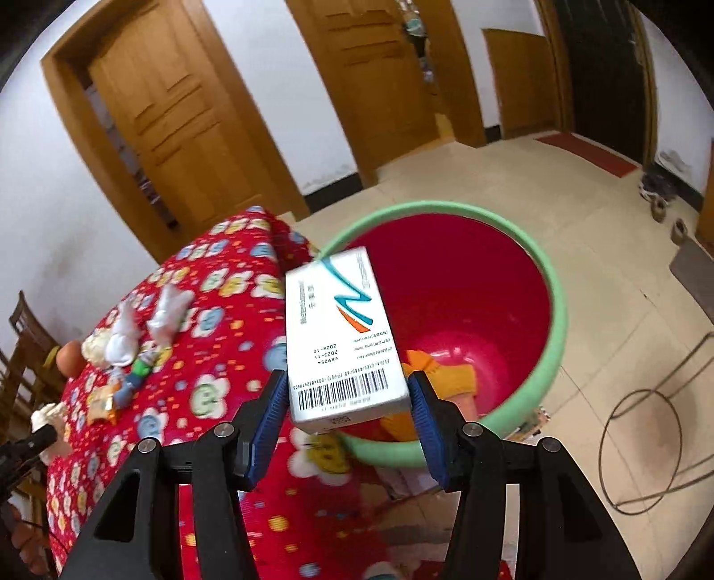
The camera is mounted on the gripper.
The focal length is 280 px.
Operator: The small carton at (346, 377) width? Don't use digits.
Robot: Five centimetres.
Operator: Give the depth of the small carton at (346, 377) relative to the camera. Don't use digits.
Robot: Eleven centimetres.
